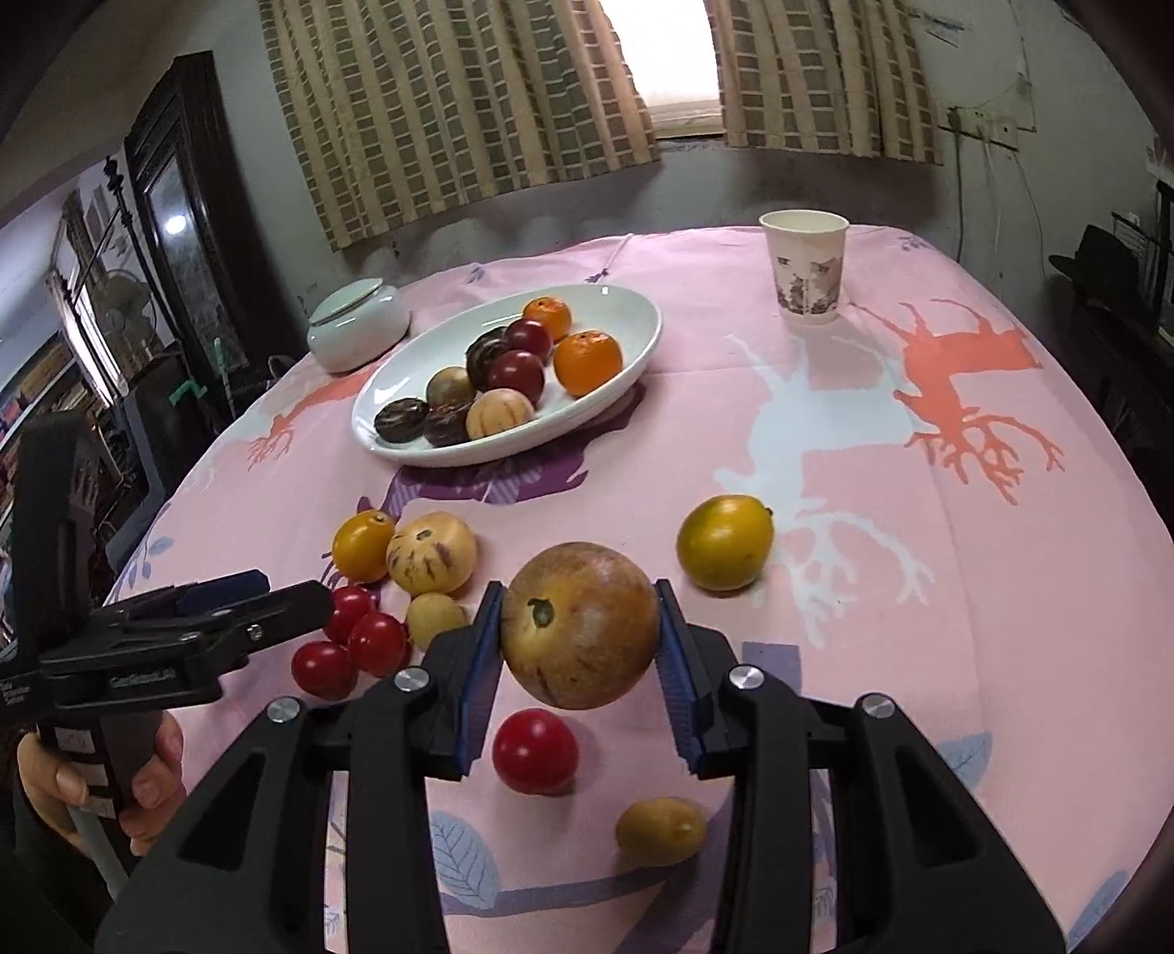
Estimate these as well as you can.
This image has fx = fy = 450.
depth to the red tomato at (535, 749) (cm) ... 13.0
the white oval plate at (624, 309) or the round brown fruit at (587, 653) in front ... round brown fruit
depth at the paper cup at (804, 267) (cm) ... 28.1
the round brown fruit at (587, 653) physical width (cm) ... 3.8
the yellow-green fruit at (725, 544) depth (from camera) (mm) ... 166
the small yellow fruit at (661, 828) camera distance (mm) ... 104
